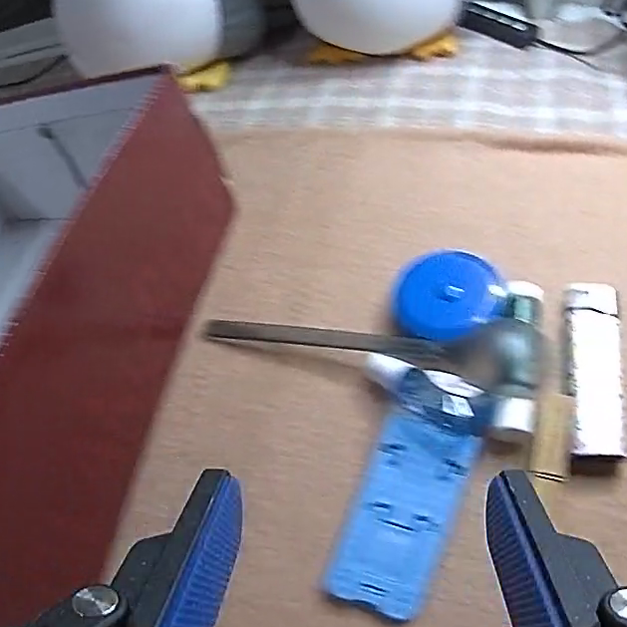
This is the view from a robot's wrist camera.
Is the blue round lid too big across to fit between gripper fingers set to 0.03 metres?
Answer: yes
Answer right or left: where is the white bar relative to the box @ column 91, row 352 in the photo?
Answer: right
Relative to the white bar, is the blue round lid on the left or the right in the image?
Answer: left
